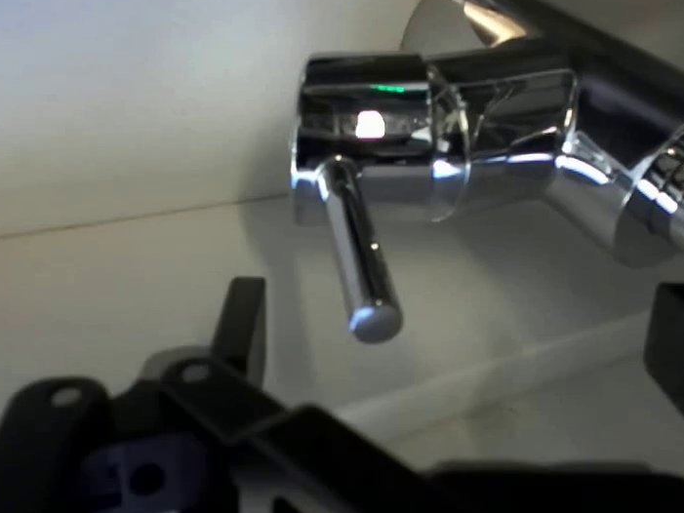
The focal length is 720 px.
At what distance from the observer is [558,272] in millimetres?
266

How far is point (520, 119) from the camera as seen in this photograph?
0.639 ft

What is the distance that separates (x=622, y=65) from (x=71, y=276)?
17.3cm

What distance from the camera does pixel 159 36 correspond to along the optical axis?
0.688ft

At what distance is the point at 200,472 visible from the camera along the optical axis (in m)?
0.118

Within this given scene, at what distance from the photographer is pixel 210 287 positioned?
22.5 centimetres

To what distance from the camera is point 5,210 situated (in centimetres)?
21.9

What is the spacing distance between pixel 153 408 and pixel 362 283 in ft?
0.162

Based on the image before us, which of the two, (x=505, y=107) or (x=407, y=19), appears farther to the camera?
(x=407, y=19)

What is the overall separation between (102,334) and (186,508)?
0.098 m

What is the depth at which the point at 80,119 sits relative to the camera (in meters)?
0.213

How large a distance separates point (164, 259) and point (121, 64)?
0.206 ft

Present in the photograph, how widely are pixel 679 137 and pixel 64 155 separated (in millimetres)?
175

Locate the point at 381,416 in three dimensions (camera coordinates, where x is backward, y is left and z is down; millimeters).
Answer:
(-208, -11, 46)

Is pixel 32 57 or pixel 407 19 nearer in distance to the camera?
pixel 32 57

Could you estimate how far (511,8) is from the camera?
0.780 feet

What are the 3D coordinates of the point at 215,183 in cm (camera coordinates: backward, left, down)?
(-25.2, 4.5, -2.6)

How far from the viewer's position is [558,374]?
9.77 inches

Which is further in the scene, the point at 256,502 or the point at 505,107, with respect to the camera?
the point at 505,107

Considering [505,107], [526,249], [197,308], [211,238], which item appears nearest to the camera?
[505,107]

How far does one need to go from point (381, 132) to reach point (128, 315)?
0.302 ft

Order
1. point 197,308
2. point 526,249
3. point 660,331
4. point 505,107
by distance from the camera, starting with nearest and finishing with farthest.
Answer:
point 660,331 < point 505,107 < point 197,308 < point 526,249

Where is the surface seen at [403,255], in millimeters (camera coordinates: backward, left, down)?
(-256, -22, -1)
